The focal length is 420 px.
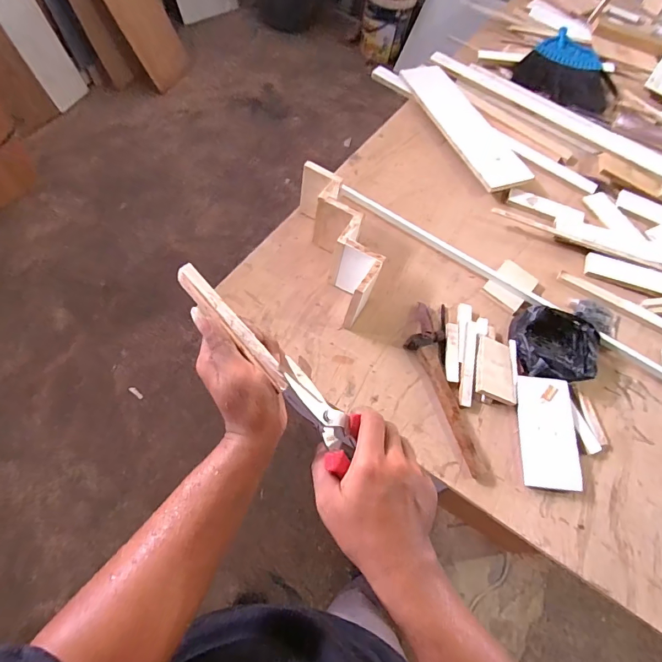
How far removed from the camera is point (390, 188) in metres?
1.094

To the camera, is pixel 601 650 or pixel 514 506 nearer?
pixel 514 506

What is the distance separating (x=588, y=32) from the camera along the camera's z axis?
1.389 meters

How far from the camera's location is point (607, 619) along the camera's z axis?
126.2cm

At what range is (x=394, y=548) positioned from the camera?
34.7cm

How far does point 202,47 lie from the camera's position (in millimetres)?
2187

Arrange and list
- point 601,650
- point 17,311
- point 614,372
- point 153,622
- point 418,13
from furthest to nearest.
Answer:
point 418,13
point 17,311
point 601,650
point 614,372
point 153,622

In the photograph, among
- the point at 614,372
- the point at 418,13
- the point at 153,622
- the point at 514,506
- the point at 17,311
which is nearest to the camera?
the point at 153,622

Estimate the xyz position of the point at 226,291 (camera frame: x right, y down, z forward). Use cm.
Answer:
(-22.3, -8.5, 88.5)

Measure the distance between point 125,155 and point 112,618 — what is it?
1.986 metres

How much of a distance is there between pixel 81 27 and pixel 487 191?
1.907 m

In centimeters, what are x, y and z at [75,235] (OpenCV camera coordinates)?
(-102.7, -38.4, 167.4)

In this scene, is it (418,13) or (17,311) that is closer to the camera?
(17,311)

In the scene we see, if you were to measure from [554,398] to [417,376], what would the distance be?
27.7 cm

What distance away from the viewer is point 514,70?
1303 millimetres

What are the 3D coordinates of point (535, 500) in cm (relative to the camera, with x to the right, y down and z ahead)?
(37.9, 31.5, 77.5)

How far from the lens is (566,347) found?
915 millimetres

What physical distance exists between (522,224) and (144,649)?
107.9 centimetres

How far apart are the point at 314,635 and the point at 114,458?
121.0 cm

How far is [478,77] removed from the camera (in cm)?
129.1

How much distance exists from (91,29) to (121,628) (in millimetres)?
2341

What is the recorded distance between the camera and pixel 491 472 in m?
0.779

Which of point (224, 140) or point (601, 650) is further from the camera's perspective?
point (224, 140)
